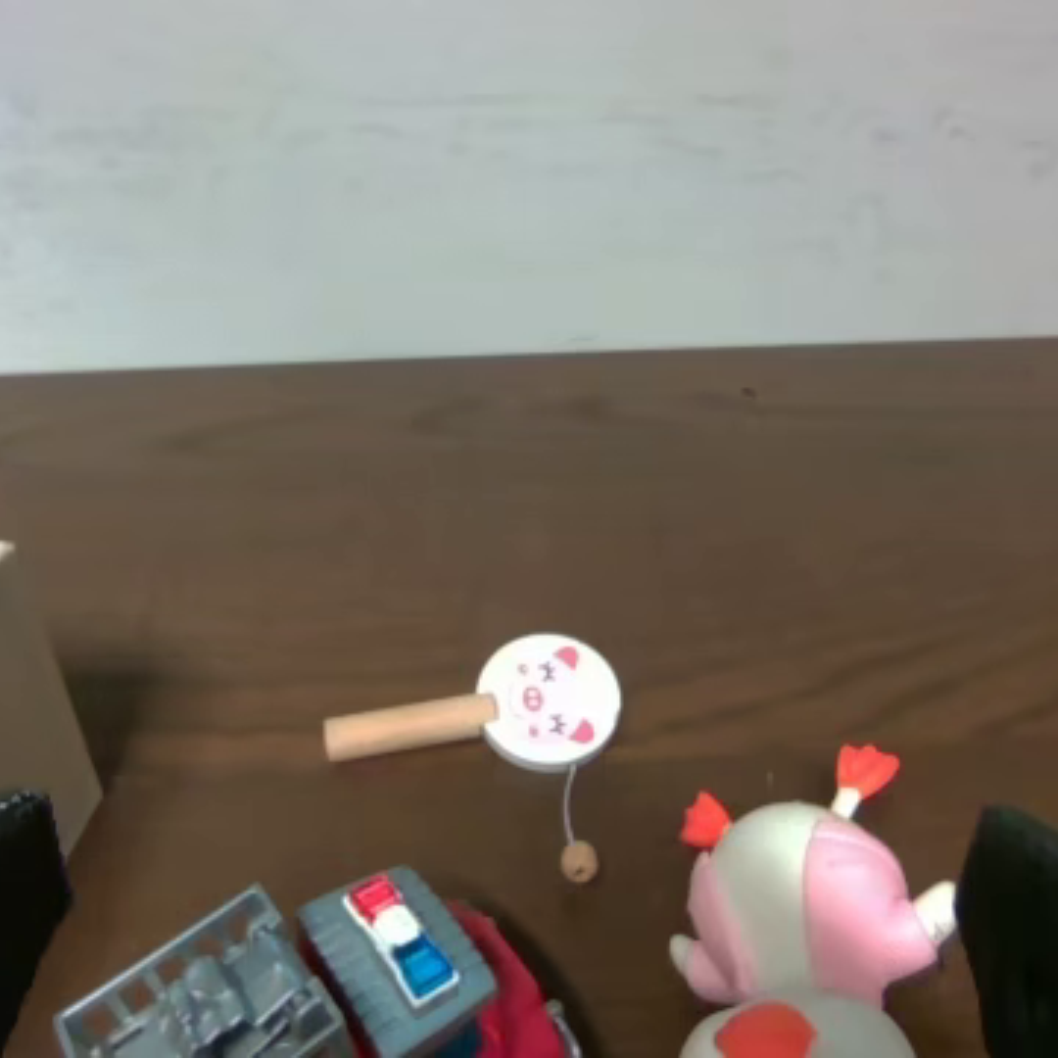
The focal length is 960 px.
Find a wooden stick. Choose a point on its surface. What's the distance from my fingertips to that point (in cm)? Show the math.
Where the fingertips would meet: at (494, 875), depth ≈ 9.5 cm
Wooden stick: at (418, 724), depth ≈ 32.4 cm
Forward = object depth - fingertip depth = 32.4 - 9.5 = 22.9 cm
Right of the fingertips ≈ -2.6 cm
Down from the fingertips ≈ 3.3 cm
Straight-line distance = sqrt(forward^2 + right^2 + down^2) = sqrt(22.9^2 + (-2.6)^2 + 3.3^2) = 23.3 cm
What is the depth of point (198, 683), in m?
0.362
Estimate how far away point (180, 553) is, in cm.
43.5
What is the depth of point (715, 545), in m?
0.435
